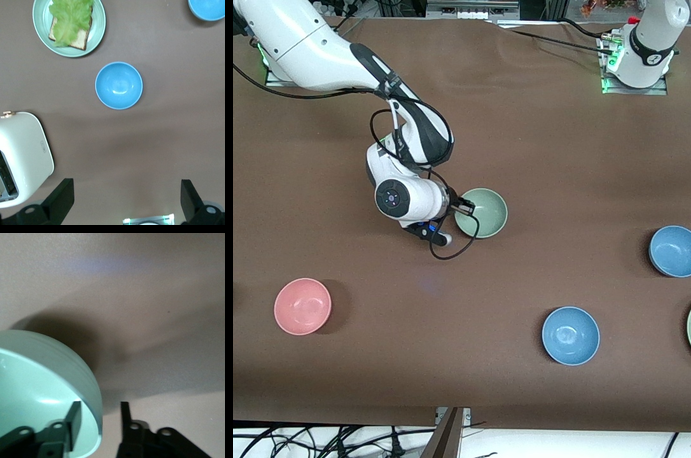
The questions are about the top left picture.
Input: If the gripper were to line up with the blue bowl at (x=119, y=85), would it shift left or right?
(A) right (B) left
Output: (B)
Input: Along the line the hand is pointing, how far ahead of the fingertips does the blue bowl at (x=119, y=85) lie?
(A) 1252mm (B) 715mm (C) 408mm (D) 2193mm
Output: (C)
